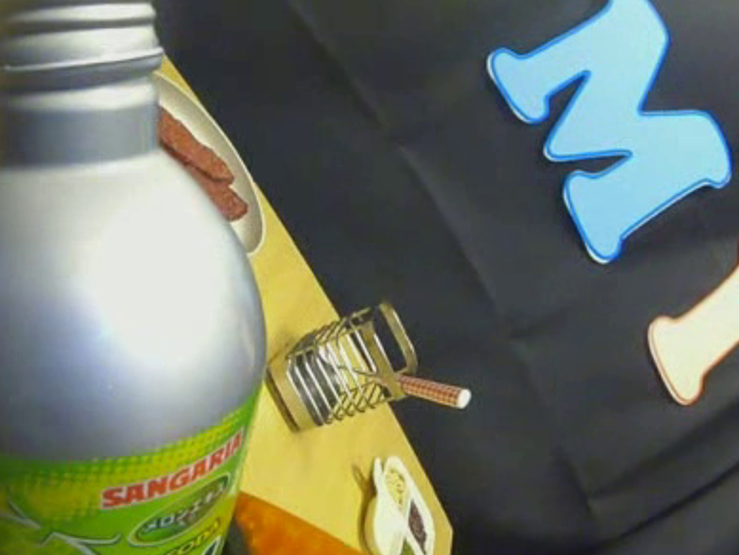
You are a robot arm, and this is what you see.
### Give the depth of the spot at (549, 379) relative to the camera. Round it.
33 inches

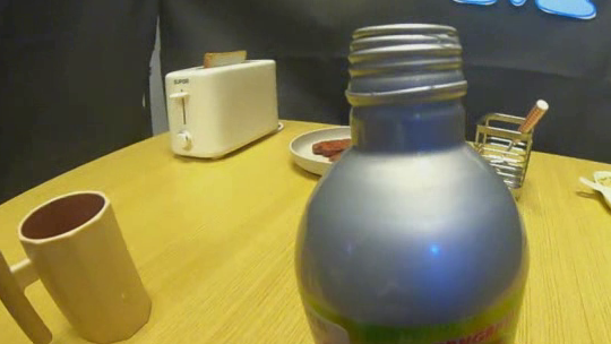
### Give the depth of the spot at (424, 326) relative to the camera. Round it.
3 inches

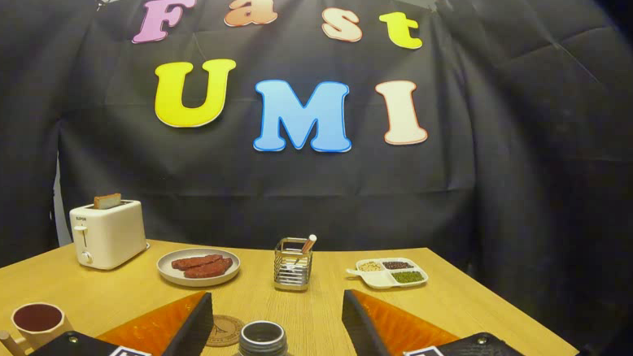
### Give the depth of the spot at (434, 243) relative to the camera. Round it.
33 inches

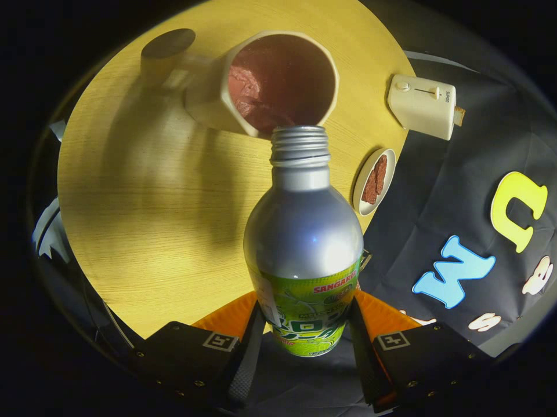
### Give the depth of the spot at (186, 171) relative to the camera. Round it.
7 inches

